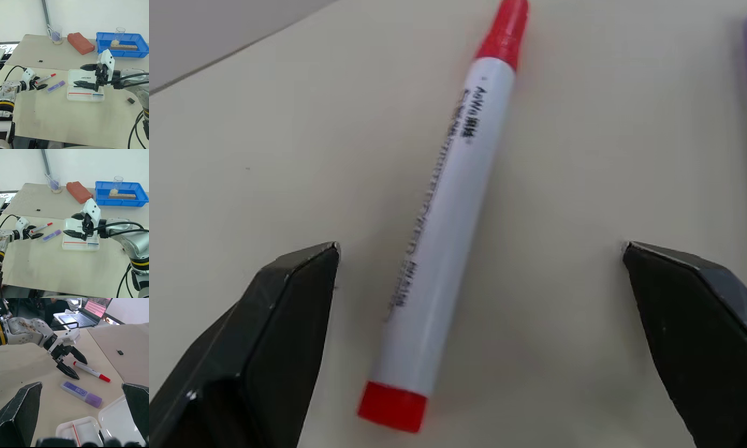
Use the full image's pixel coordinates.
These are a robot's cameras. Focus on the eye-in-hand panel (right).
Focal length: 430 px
Operator: Of the spot at <411, 355> and the spot at <468, 131>, which one is farther from the camera? Answer in a sentence.
Robot: The spot at <468, 131> is more distant.
Operator: Of the spot at <619, 280> and the spot at <515, 92>, which one is farther from the camera? Answer in a sentence.
Robot: The spot at <515, 92> is more distant.
Operator: Of the spot at <395, 144> and the spot at <415, 383>, which one is farther from the camera? Answer in a sentence.
Robot: The spot at <395, 144> is more distant.
Operator: the depth at the spot at <499, 297>? Answer in a sentence.
Robot: It's 0.099 m away.
Operator: How far is the red marker at pixel <454, 208> from me, looking through this camera? Tell me briefly.
Robot: Looks like 0.097 m.
